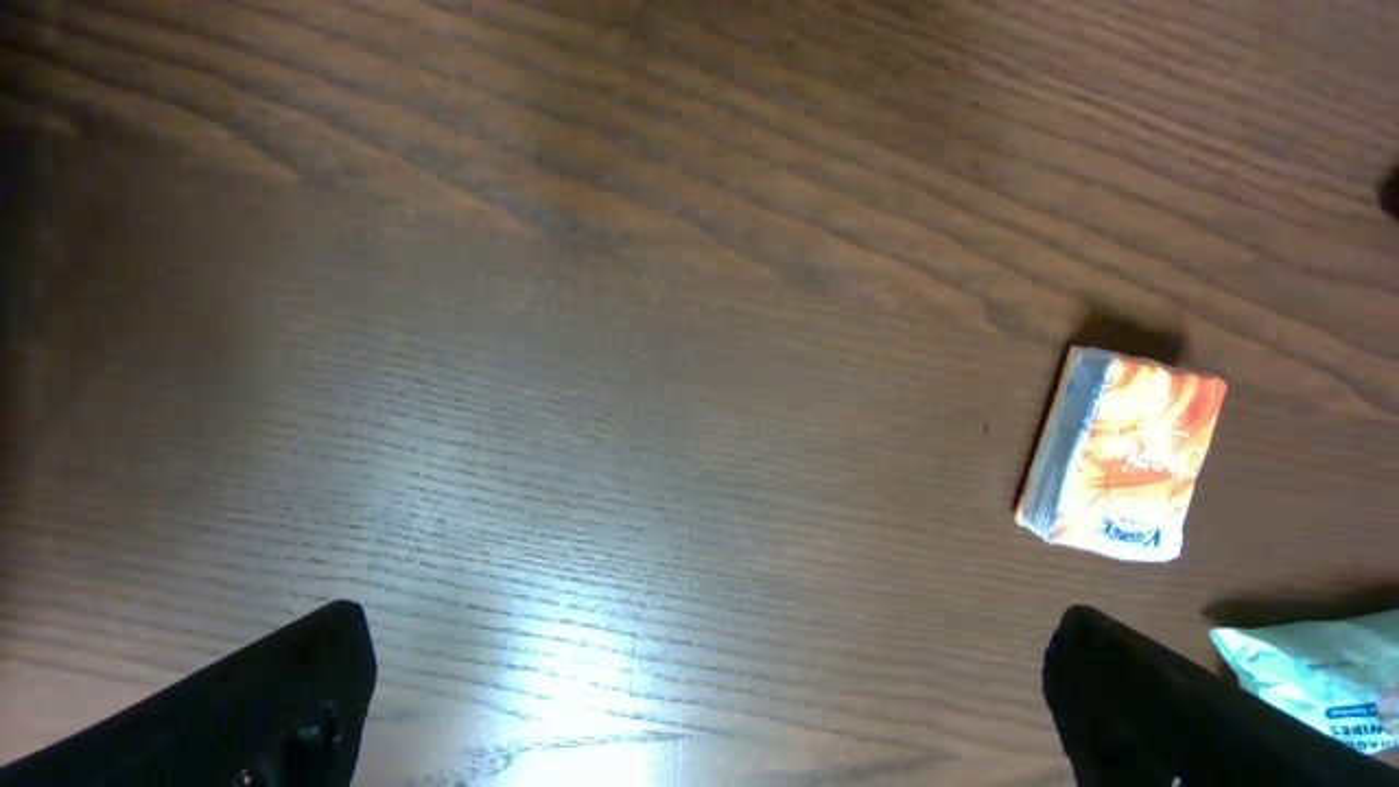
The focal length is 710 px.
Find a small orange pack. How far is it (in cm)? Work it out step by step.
Location: (1122, 455)
Edge pixels: (1091, 550), (1146, 359)
Size in the image = √((1146 − 1091)² + (550 − 359)²) = 199 px
True size ≈ 7.2 cm
Distance from the camera = focal length × true size / size in the image = 710 × 7.2 / 199 = 25.7 cm
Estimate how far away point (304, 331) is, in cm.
23.4
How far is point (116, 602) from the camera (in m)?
0.241
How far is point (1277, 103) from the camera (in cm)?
27.1
